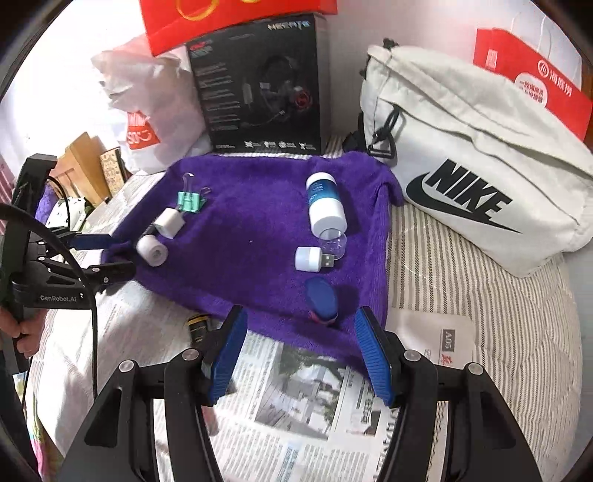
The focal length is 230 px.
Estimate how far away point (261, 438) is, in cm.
13.5
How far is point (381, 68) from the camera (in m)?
0.179
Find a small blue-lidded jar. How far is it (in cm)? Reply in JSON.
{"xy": [321, 299], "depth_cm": 16.5}
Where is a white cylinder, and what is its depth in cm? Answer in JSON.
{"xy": [152, 250], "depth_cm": 22.2}
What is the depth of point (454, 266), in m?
0.214
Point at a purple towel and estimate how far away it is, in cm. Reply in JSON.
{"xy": [252, 237], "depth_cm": 25.2}
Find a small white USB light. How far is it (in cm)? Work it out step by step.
Position in the image: (314, 258)
Edges: (294, 258), (333, 260)
Apparent size = sqrt((333 - 294)**2 + (260 - 258)**2) = 39 px
Physical size ~ 3.6 cm
Depth = focal length * physical size / apparent size = 230 * 3.6 / 39 = 21.2 cm
